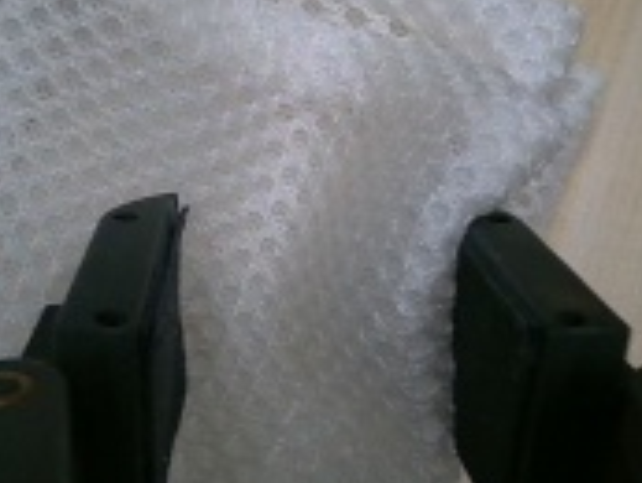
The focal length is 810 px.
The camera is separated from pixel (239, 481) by 0.098m.
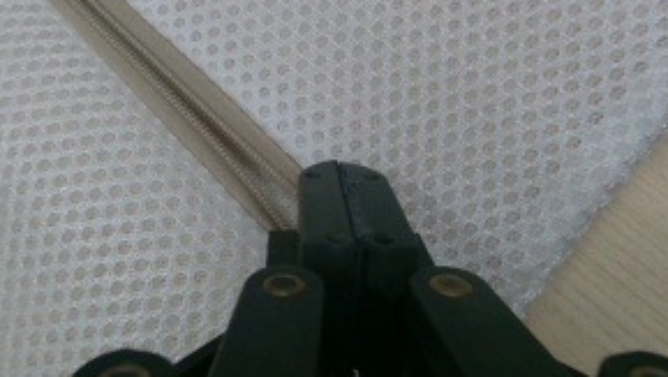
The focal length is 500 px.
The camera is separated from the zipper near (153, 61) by 0.108m.
